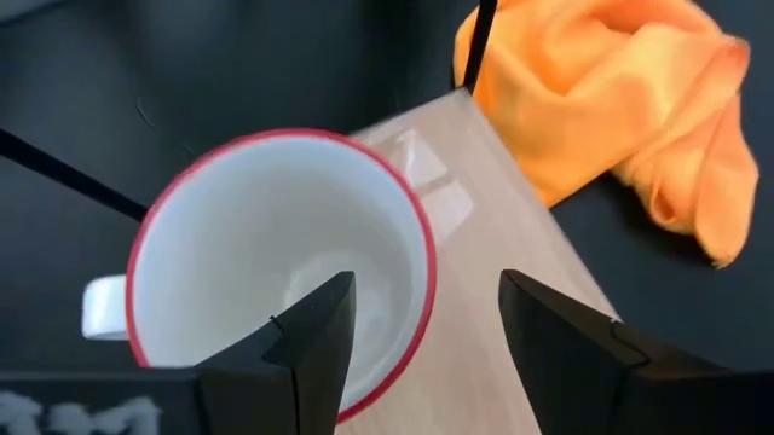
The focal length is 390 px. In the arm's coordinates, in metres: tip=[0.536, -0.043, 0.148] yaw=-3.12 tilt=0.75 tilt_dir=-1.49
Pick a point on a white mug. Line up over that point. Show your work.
White mug: pixel (292, 209)
Where the gripper would land: (426, 285)
Offset right in the image ≈ -0.045 m
Offset up in the image ≈ 0.032 m
Image right, in the arm's axes = (cos(yaw), sin(yaw)) = (cos(-3.12), sin(-3.12)) = (-1.000, -0.022)
Image up, in the arm's axes = (-sin(yaw), cos(yaw)) = (0.022, -1.000)
Move = offset right × image right + offset up × image up = -0.045 × (-1.000, -0.022) + 0.032 × (0.022, -1.000) = (0.046, -0.031) m
Target = tip + move = (0.536, -0.043) + (0.046, -0.031) = (0.582, -0.074) m
Distance to move = √(0.046² + (-0.031)²) = 0.055 m
Lined up already (within 0.02 m)? 0.055 ≥ 0.02, so no
